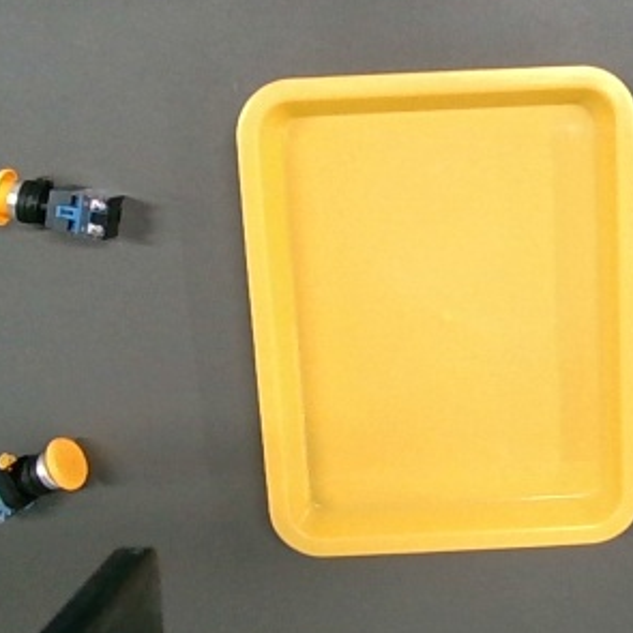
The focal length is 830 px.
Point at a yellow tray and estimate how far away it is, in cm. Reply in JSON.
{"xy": [443, 222], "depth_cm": 58.5}
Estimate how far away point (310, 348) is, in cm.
59.8
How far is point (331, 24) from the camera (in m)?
0.567
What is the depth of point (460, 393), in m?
0.603
